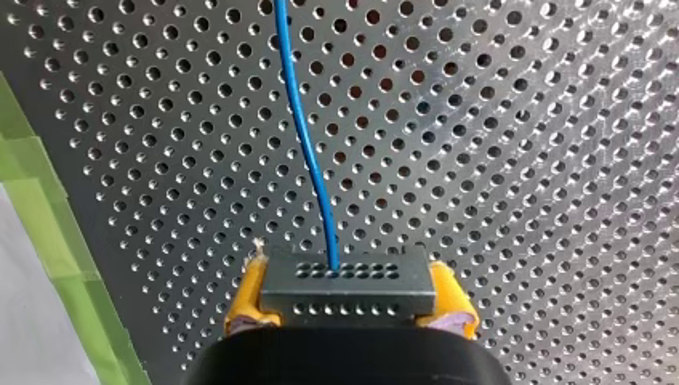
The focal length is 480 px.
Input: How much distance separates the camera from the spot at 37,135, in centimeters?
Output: 32.2 centimeters.
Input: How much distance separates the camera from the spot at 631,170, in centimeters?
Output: 32.4 centimeters.
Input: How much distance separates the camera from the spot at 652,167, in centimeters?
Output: 32.2 centimeters.
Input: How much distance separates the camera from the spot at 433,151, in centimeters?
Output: 32.1 centimeters.
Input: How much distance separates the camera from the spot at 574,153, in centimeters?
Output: 32.1 centimeters.
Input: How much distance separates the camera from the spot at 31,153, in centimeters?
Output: 32.8 centimeters.
